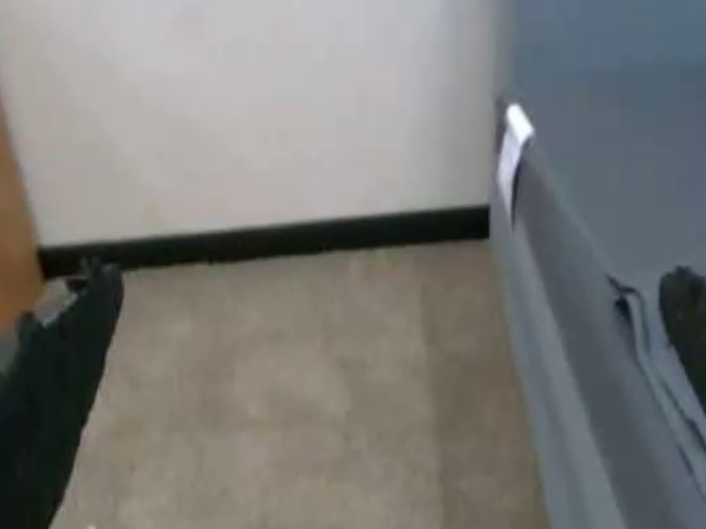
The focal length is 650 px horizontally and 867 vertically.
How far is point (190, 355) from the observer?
40.01 inches

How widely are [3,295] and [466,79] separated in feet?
2.68

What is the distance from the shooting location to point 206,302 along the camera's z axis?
44.03 inches

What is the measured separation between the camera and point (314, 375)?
38.08 inches

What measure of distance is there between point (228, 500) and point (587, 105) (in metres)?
0.56

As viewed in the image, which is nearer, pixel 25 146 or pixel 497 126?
pixel 497 126

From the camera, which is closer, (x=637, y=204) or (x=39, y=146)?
(x=637, y=204)

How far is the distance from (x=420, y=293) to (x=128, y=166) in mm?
537

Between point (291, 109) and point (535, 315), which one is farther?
point (291, 109)

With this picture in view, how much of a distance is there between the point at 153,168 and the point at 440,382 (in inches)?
22.64

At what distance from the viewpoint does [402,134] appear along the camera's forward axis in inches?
44.12

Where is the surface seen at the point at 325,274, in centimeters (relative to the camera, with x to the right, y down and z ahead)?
(-5.0, 1.3, 115.3)

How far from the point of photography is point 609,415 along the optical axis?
1.540 feet

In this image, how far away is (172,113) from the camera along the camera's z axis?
3.608 feet

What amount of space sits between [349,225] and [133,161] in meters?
0.39

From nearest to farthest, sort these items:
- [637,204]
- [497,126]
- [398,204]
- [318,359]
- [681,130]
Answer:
[637,204], [681,130], [497,126], [318,359], [398,204]

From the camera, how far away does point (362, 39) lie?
106.0 centimetres

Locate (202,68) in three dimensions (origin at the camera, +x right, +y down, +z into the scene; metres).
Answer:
(-0.248, -0.243, 1.072)

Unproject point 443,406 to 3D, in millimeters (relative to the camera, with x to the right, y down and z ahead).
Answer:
(126, 148, 905)

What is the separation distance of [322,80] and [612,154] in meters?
0.55

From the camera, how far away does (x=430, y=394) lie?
0.92 meters

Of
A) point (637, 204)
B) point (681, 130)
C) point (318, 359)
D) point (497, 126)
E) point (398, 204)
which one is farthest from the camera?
point (398, 204)

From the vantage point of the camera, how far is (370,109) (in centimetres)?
110.3
